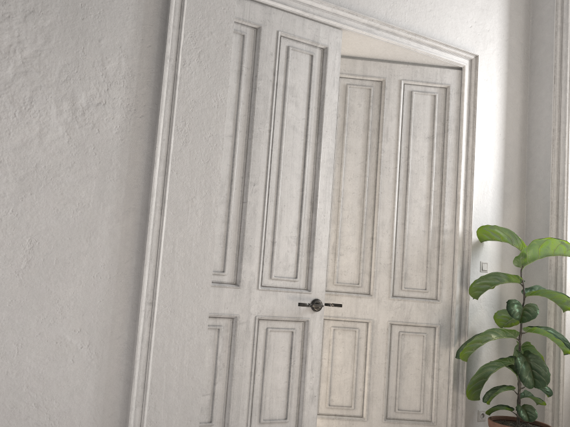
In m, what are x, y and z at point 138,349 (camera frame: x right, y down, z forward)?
(-0.77, 0.72, 3.00)

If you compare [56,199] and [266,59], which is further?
[266,59]

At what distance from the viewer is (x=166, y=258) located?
10.3 ft

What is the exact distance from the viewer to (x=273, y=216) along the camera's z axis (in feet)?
11.6

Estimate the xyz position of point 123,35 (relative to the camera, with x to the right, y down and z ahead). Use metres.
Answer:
(-0.88, -0.97, 3.12)

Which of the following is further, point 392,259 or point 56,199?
point 392,259

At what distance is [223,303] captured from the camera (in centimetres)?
330

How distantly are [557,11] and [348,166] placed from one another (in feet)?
6.77

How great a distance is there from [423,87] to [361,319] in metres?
1.78

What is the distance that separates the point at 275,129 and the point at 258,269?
88 centimetres

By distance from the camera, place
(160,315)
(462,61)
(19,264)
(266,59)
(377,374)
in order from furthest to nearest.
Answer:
(462,61) > (377,374) > (266,59) > (160,315) > (19,264)

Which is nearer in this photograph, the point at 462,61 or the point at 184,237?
the point at 184,237

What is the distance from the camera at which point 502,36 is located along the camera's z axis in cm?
459

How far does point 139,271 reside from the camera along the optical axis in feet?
10.1

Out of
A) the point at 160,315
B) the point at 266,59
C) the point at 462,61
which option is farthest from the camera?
the point at 462,61

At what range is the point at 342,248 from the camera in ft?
13.6

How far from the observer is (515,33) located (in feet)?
15.3

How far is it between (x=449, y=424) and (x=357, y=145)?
2.09 metres

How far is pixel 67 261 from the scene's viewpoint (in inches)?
114

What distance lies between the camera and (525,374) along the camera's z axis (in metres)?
3.66

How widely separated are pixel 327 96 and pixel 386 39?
0.65 meters

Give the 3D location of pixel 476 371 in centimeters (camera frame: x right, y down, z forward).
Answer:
(139, 115, 419)

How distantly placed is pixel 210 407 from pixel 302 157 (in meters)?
1.61
